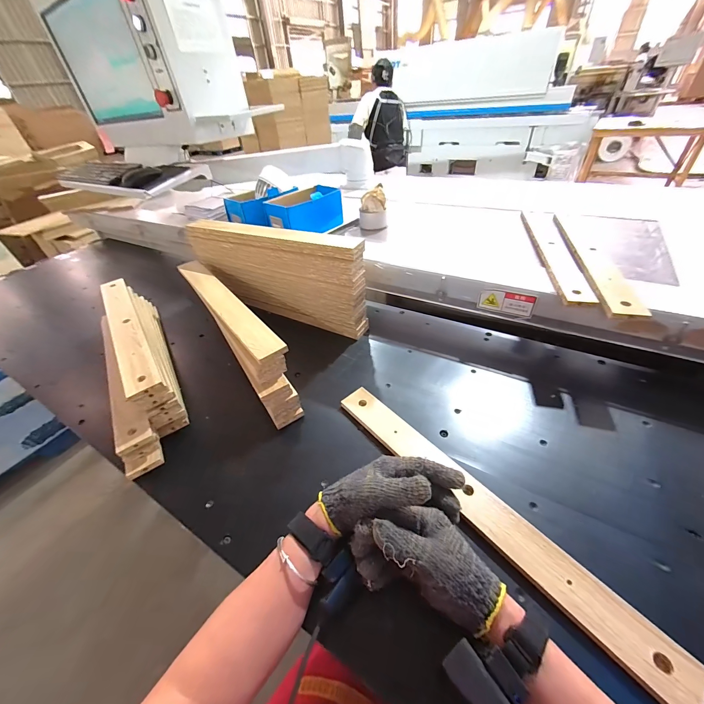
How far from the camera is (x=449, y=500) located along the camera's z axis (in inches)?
13.89

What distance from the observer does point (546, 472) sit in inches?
17.15

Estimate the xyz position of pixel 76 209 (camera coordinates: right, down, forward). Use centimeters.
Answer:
(-129.7, -67.1, 142.7)

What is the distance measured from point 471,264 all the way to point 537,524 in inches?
22.28

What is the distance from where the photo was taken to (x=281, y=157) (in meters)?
1.232

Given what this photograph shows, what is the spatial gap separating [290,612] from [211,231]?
0.773 meters

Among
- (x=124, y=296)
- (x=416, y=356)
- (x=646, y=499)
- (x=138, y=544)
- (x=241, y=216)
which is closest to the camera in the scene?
(x=646, y=499)

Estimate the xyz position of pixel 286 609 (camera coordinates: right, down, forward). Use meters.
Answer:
(-0.067, 0.262, 0.309)

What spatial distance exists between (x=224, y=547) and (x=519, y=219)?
1.005m

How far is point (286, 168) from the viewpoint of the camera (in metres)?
1.251

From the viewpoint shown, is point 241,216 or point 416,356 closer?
point 416,356

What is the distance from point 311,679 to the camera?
44.4 centimetres

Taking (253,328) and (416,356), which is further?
(416,356)

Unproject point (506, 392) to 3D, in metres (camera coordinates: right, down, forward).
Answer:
(0.280, 0.073, 0.548)

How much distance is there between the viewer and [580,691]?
0.788 ft

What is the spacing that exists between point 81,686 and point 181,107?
1897 mm

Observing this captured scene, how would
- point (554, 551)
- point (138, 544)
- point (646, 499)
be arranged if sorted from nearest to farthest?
point (554, 551) < point (646, 499) < point (138, 544)

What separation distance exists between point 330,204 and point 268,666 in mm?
923

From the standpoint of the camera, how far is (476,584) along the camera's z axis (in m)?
0.285

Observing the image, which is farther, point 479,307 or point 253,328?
point 479,307

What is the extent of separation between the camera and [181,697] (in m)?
0.253

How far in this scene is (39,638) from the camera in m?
1.048

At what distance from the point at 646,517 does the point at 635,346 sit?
0.305m
